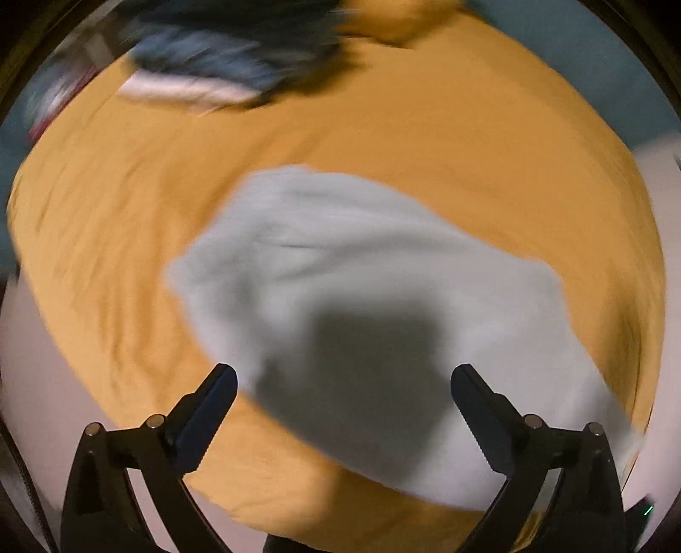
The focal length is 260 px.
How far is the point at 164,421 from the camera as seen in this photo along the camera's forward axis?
0.059 metres

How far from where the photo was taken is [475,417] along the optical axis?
8.0 cm

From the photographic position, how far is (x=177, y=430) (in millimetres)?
57

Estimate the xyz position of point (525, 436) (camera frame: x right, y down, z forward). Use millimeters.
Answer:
(51, 41, 51)

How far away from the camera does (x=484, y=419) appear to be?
0.072 metres

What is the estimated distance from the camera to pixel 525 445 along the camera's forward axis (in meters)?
0.048

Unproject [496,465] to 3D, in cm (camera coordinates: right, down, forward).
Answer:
(4.8, 5.5, 5.7)

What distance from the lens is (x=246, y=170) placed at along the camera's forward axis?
0.800 feet

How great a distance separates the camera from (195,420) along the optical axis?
0.219ft

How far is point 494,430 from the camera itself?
0.208ft
